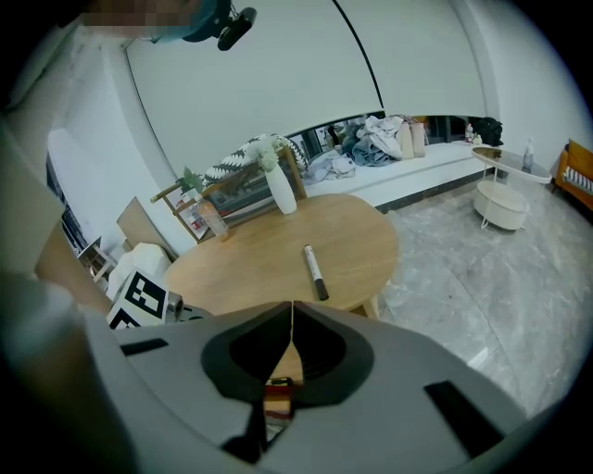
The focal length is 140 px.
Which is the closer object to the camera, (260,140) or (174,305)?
(174,305)

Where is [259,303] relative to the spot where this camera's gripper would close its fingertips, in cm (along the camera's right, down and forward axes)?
(-6.4, 8.9, 16.4)

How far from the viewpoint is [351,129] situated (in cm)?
105.2

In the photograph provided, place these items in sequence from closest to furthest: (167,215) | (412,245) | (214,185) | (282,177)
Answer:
(282,177) < (214,185) < (412,245) < (167,215)

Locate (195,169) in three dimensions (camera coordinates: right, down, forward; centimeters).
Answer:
(-80.3, -53.2, 93.9)

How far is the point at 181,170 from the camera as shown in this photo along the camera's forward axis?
929 mm

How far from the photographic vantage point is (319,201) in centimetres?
54.7

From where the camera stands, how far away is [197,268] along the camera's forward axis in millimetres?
483

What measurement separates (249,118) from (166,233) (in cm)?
121.8

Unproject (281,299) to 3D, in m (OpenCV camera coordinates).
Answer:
(-0.025, 0.128, 0.262)

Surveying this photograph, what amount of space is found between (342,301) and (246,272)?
26.0 cm

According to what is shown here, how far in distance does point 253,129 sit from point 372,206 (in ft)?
3.068

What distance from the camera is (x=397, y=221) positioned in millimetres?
904

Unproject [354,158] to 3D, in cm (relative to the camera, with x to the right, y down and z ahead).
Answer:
(48.6, -61.5, 99.2)

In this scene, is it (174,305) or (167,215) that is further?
(167,215)

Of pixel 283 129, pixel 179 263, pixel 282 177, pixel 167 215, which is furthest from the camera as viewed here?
pixel 167 215

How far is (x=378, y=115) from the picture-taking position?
76.1 cm

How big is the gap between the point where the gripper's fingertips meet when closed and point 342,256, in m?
0.214

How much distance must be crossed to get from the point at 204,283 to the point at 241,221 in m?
0.380

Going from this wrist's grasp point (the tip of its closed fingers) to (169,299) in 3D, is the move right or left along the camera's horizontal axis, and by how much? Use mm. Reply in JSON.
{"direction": "left", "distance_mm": 183}

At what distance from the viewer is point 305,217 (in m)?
0.486

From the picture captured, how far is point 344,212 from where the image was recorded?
0.420 metres

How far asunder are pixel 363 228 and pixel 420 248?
26.37 inches

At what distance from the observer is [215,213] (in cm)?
52.5

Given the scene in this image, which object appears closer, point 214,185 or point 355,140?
point 214,185

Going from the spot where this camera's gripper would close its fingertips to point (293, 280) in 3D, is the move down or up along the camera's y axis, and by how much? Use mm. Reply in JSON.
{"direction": "down", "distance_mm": 45}

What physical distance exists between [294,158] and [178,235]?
47.13 inches
